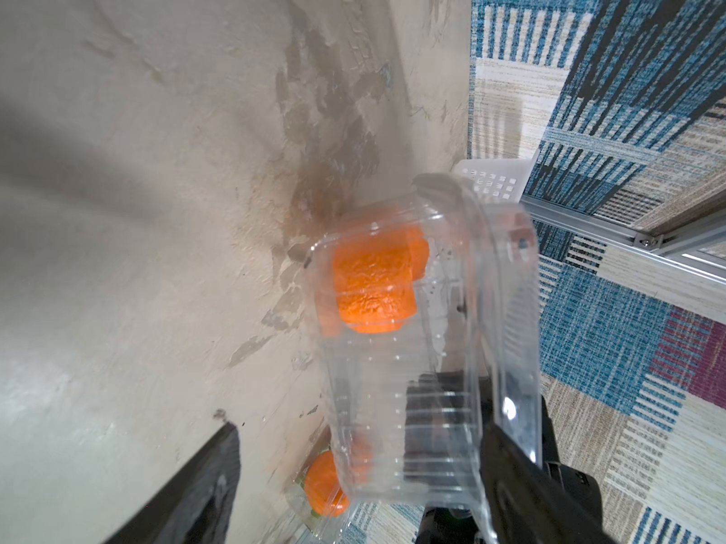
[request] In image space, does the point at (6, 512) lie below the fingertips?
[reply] yes
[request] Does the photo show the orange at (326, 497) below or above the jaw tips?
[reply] below
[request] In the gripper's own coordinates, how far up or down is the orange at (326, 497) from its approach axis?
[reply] down: 30.3 cm
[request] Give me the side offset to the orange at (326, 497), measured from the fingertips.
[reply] left: 4.2 cm
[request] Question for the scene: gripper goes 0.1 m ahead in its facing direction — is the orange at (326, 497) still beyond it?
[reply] yes
